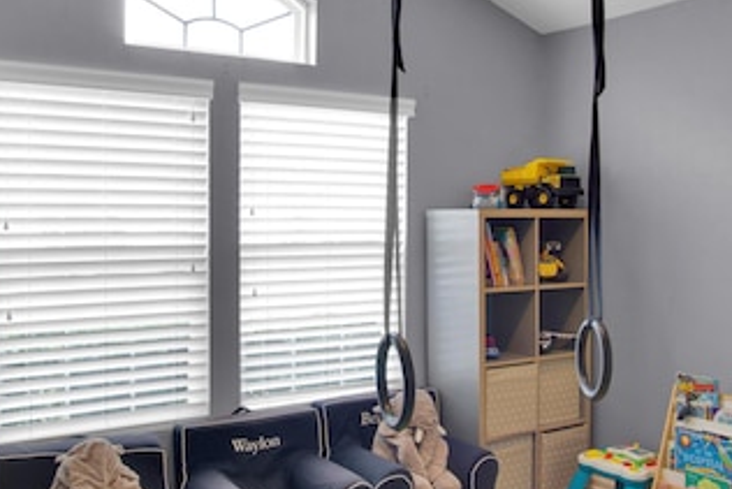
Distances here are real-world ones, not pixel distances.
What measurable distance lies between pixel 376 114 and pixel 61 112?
1604mm

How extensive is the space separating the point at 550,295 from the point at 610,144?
0.92m

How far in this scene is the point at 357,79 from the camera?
4.12m

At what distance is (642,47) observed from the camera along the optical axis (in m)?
4.27

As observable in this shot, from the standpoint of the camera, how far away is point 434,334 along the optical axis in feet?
14.4

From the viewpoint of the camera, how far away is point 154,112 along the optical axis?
139 inches

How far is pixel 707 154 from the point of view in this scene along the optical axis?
400 centimetres

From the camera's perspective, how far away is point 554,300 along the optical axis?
183 inches

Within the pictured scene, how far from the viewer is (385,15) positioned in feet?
13.7

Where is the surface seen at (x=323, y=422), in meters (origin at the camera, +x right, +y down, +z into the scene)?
(-0.21, 0.87, 3.93)

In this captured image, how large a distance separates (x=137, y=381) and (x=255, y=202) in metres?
0.99

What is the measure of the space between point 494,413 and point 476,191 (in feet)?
3.83

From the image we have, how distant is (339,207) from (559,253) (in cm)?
136

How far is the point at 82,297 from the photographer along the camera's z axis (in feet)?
11.3

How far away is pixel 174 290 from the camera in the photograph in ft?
12.0

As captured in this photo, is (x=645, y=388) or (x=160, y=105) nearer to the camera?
(x=160, y=105)

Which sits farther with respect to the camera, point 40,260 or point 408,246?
point 408,246

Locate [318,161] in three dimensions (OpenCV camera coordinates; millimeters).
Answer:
(-244, -426, 4052)

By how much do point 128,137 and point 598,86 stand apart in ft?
7.59

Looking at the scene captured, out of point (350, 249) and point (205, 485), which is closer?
point (205, 485)

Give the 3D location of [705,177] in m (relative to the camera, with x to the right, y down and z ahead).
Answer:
(1.68, -0.34, 4.02)
